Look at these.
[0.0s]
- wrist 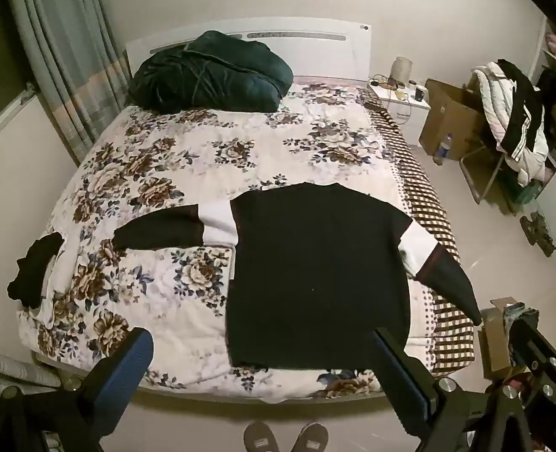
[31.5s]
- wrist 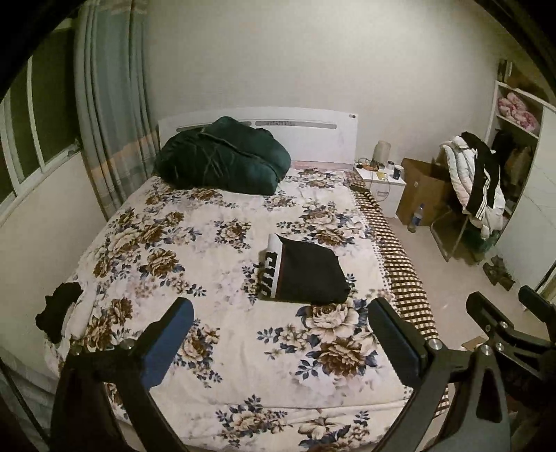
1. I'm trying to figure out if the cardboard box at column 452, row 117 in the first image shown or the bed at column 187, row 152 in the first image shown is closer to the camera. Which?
bed
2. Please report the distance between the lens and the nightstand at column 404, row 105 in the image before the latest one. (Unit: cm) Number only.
161.7
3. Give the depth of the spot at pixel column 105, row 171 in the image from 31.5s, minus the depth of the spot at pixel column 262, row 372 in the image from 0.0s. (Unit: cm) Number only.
48.6
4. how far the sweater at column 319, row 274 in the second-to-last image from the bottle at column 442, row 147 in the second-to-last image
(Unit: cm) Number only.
181.7
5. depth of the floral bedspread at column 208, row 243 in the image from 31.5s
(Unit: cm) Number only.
97.5
